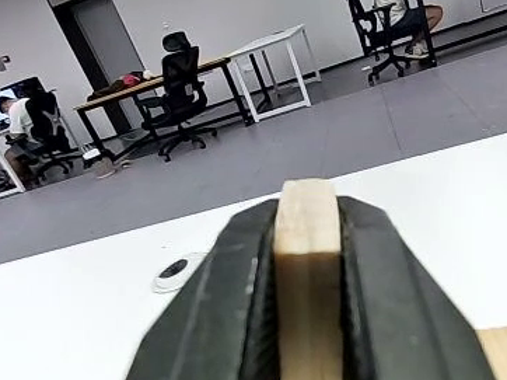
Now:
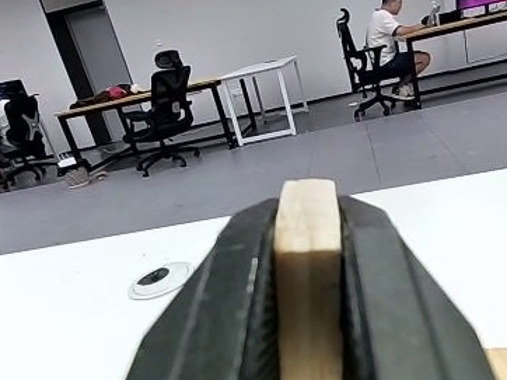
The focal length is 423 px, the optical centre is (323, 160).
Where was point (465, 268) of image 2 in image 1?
[478, 242]
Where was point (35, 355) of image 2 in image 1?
[68, 354]
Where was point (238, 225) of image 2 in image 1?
on the gripper
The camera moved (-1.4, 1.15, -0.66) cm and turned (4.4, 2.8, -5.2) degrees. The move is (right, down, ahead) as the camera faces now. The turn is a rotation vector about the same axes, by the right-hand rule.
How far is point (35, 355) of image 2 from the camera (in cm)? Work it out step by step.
Match in image 1: (68, 354)
Lens distortion: small
With the camera's turn undone = (68, 354) rotated by (-4.4, -2.8, 5.2) degrees = (9, 375)
Shift in x = 9 - 35 = -26 px
Pixels from centre = 9 - 323 = -314 px
Depth = (focal length * move right - pixels from centre * move ahead) / shift = (423 * (-1.4) - (-314) * (-0.66)) / (-26) = (-592.2 - 207.24) / (-26) = -799.44 / (-26) = 30.7 cm
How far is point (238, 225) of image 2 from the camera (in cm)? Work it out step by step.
Match in image 1: it moves with the camera, so can't triangulate
Depth by eye: about 7.9 cm
